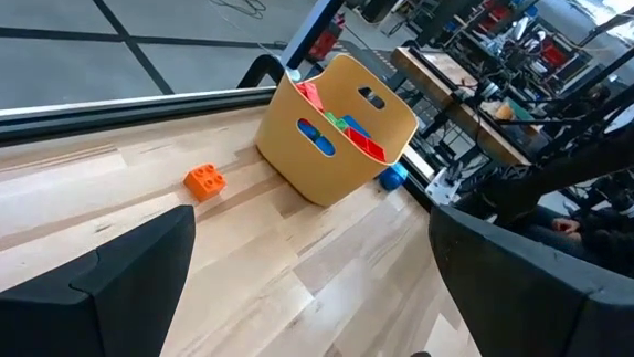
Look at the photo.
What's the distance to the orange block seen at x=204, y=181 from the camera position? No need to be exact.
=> About 39 cm.
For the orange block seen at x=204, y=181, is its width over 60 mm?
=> no
